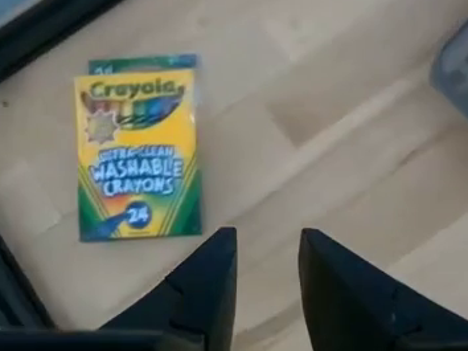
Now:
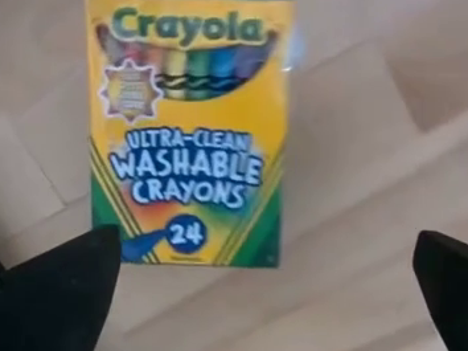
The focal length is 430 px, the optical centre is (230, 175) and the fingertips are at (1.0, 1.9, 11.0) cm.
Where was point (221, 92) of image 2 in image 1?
[154, 122]
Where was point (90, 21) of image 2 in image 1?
[77, 91]
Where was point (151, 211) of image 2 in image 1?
[115, 201]
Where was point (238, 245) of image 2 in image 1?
[172, 220]
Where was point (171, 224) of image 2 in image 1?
[128, 209]
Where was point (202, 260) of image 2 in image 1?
[150, 233]
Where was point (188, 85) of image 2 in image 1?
[134, 121]
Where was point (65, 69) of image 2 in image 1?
[65, 128]
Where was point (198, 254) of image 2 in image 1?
[147, 229]
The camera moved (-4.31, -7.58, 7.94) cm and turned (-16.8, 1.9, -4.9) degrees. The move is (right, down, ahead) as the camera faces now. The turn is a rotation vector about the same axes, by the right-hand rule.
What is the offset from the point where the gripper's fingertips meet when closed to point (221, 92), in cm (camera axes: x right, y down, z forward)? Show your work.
Match in image 1: (154, 122)
Lens distortion: small
With the camera's turn undone = (154, 122) rotated by (16.8, -1.9, 4.9) degrees = (143, -23)
Disparity in y = -23 - 92 = -115 px
Pixels from centre = -23 - 175 = -198 px
Depth = (focal length * move down - pixels from centre * move ahead) / disparity = (430 * (-7.58) - (-198) * 7.94) / (-115) = (-3259.4 - (-1572.12)) / (-115) = -1687.28 / (-115) = 14.7 cm
Right of the camera = (x - centre x) * depth / focal length = (221 - 230) * 14.7 / 430 = -0.3 cm
Down from the camera = (y - centre y) * depth / focal length = (92 - 175) * 14.7 / 430 = -2.8 cm
From the fingertips = (right, down, depth) - fingertips = (-0.3, -2.8, 14.7) - (1.0, 1.9, 11.0) = (-1.3, -4.7, 3.7) cm
If I closed now, would that point be between the fingertips? no
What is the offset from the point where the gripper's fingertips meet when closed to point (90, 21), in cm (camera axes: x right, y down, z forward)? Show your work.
Match in image 1: (77, 91)
Lens distortion: small
With the camera's turn undone = (77, 91) rotated by (16.8, -1.9, 4.9) degrees = (56, -70)
Disparity in y = -70 - 21 = -91 px
Pixels from centre = -70 - 175 = -245 px
Depth = (focal length * move down - pixels from centre * move ahead) / disparity = (430 * (-7.58) - (-245) * 7.94) / (-91) = (-3259.4 - (-1945.3)) / (-91) = -1314.1 / (-91) = 14.4 cm
Right of the camera = (x - centre x) * depth / focal length = (90 - 230) * 14.4 / 430 = -4.7 cm
Down from the camera = (y - centre y) * depth / focal length = (21 - 175) * 14.4 / 430 = -5.2 cm
From the fingertips = (right, down, depth) - fingertips = (-4.7, -5.2, 14.4) - (1.0, 1.9, 11.0) = (-5.7, -7.1, 3.4) cm
If I closed now, would that point be between the fingertips? no
